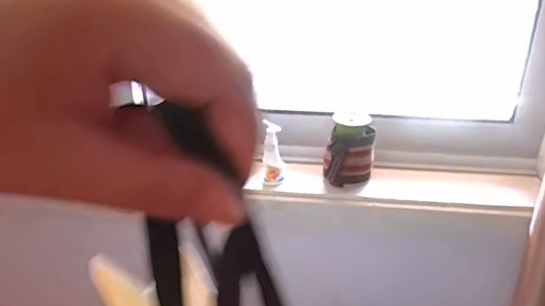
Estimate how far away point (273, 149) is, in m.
0.739
